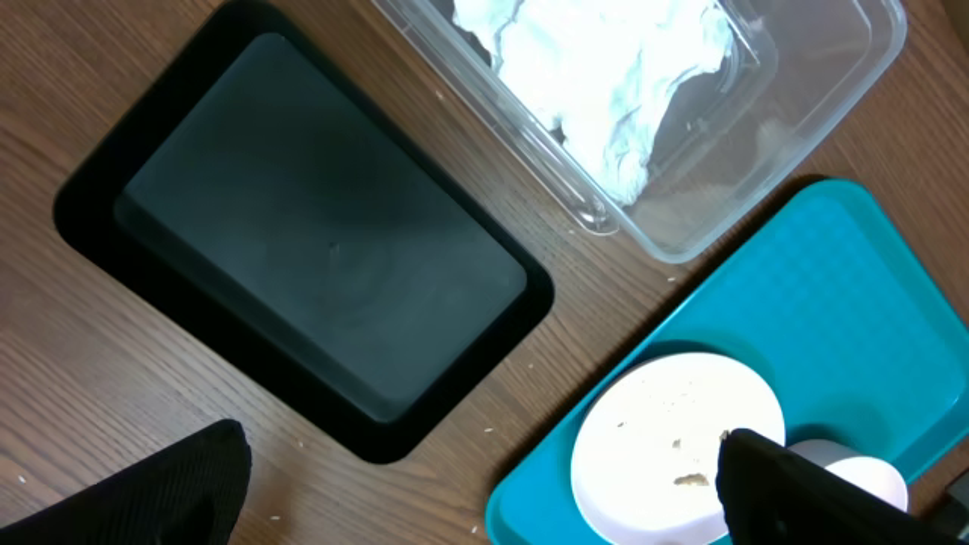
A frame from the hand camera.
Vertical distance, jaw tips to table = 270 millimetres
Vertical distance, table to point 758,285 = 0 millimetres
